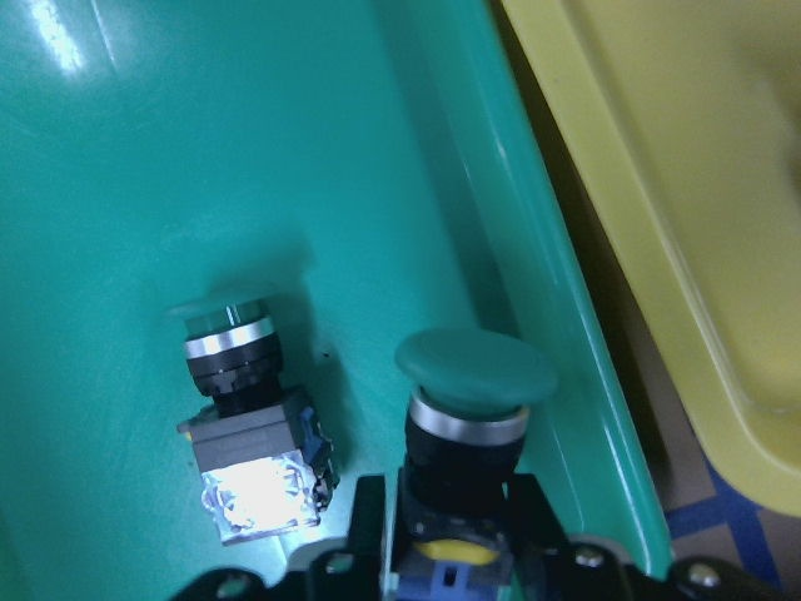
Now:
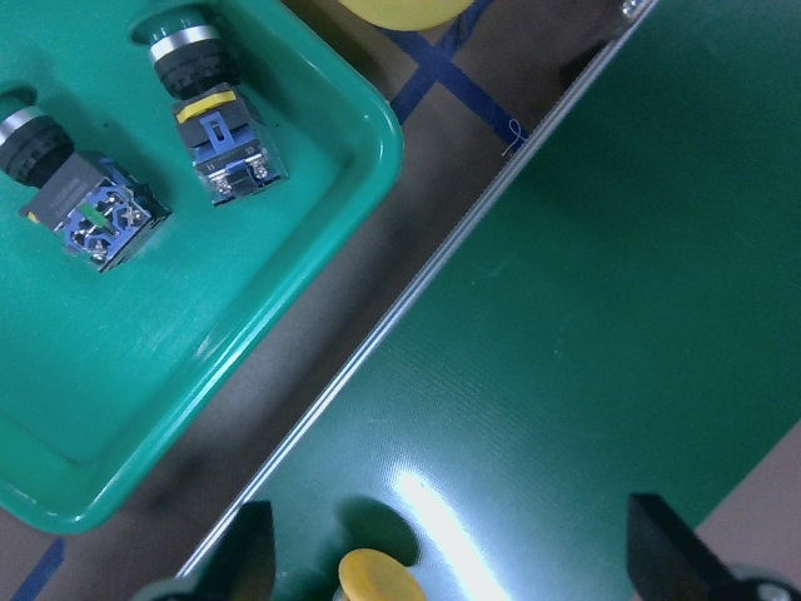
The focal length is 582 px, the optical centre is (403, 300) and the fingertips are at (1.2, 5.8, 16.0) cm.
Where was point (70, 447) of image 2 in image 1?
out of view
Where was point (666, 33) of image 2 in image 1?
out of view
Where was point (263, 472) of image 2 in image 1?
out of view
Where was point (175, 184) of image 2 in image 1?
[359, 448]
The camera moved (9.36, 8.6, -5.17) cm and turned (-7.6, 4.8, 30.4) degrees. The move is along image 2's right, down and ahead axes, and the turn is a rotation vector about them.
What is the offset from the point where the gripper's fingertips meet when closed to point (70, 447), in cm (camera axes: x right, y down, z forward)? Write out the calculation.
In image 1: out of view, so can't triangulate
Depth by eye ≈ 28.6 cm
Right of the camera = (x − centre x) × depth / focal length = (70 − 403) × 28.6 / 582 = -16.4 cm
Down from the camera = (y − centre y) × depth / focal length = (447 − 300) × 28.6 / 582 = 7.2 cm
From the fingertips = (right, down, depth) − fingertips = (-16.4, 7.2, 28.6) − (1.2, 5.8, 16.0) = (-17.6, 1.4, 12.6) cm
Is that point where the fingertips would close? no
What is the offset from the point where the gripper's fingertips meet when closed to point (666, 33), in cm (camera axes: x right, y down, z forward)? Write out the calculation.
In image 1: out of view, so can't triangulate
Depth by eye ≈ 19.6 cm
Right of the camera = (x − centre x) × depth / focal length = (666 − 403) × 19.6 / 582 = 8.9 cm
Down from the camera = (y − centre y) × depth / focal length = (33 − 300) × 19.6 / 582 = -9.0 cm
From the fingertips = (right, down, depth) − fingertips = (8.9, -9.0, 19.6) − (1.2, 5.8, 16.0) = (7.7, -14.8, 3.6) cm
Is that point where the fingertips would close? no
